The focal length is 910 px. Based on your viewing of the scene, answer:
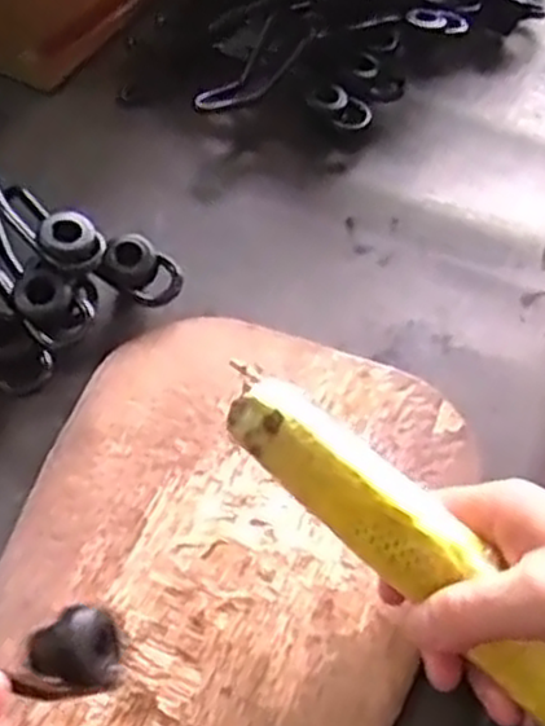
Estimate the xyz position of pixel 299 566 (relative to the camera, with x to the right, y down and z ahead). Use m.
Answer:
(0.013, 0.095, 0.439)

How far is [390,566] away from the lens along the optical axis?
0.394 metres

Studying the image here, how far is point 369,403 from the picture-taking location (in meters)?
0.492

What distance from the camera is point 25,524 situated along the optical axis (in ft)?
1.480

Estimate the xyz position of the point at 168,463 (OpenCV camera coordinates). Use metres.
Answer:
(-0.053, 0.051, 0.473)

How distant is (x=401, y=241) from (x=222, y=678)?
28.6 centimetres

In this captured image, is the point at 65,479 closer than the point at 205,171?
Yes

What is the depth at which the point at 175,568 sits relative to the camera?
1.438 ft

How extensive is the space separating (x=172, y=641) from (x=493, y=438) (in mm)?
197

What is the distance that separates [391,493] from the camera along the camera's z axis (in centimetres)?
38.8

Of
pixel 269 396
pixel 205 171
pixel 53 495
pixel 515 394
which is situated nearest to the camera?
pixel 269 396

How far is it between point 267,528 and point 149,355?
0.412ft

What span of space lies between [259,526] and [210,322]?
0.130m

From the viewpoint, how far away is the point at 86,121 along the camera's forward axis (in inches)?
25.06

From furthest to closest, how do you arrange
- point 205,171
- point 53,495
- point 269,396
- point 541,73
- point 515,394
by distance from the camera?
point 541,73, point 205,171, point 515,394, point 53,495, point 269,396

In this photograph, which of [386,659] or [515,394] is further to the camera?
[515,394]

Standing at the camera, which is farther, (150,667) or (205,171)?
(205,171)

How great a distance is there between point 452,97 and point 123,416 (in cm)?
34.5

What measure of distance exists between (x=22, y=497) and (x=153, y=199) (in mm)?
213

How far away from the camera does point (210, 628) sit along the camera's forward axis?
16.66 inches

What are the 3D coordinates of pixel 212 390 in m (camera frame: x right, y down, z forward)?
(-0.032, 0.014, 0.496)

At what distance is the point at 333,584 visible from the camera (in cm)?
43.4

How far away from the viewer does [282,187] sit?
600mm
